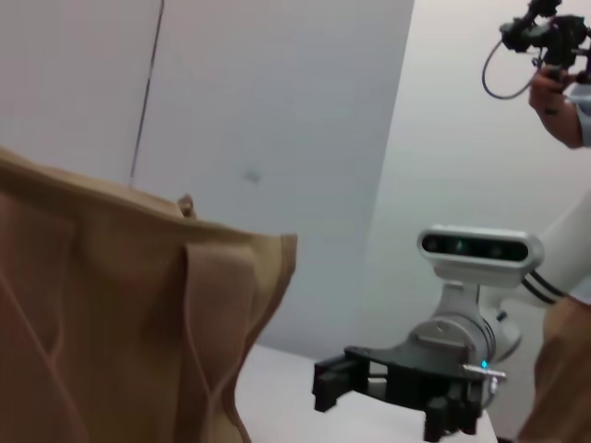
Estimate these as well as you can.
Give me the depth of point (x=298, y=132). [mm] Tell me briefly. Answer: Its depth is about 935 mm.
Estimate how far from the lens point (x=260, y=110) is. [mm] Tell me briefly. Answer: Roughly 947 mm.
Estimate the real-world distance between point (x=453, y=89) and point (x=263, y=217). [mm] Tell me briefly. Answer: ~1123 mm
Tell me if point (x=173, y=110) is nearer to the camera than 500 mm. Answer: no
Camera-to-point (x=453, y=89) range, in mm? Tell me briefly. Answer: Its depth is about 1826 mm.
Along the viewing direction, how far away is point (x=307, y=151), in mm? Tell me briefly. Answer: Depth: 933 mm.
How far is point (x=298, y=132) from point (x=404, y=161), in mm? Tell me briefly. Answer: Roughly 1023 mm.
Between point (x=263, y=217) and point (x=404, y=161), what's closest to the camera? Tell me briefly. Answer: It looks like point (x=263, y=217) is nearer.
